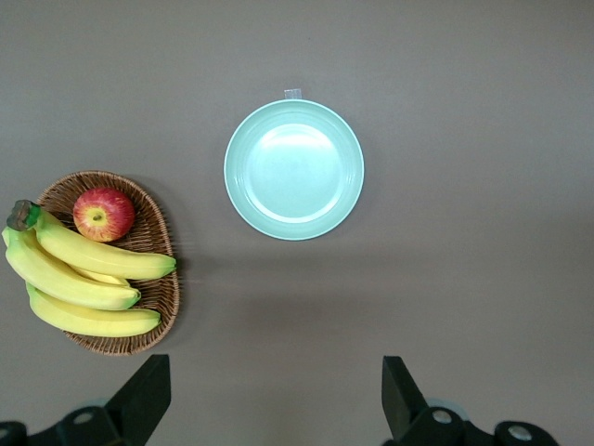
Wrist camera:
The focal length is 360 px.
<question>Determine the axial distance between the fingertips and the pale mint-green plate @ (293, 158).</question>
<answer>about 371 mm</answer>
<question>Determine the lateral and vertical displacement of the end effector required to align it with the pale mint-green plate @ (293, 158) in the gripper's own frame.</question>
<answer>right: 1 mm and up: 130 mm</answer>
